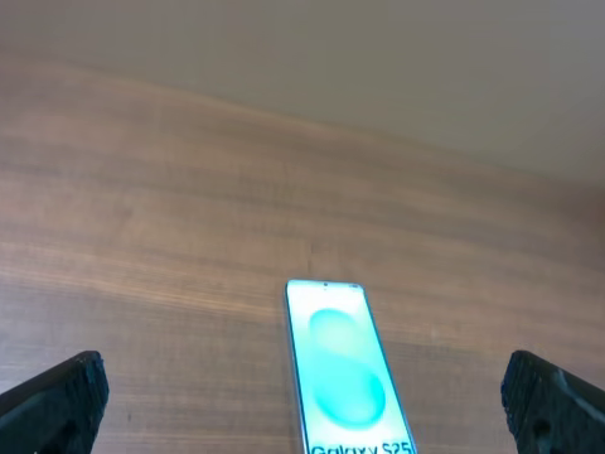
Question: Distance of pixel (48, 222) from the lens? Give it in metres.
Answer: 0.322 m

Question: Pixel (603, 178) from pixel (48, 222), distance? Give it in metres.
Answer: 0.820 m

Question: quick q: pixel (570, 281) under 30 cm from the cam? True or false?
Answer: False

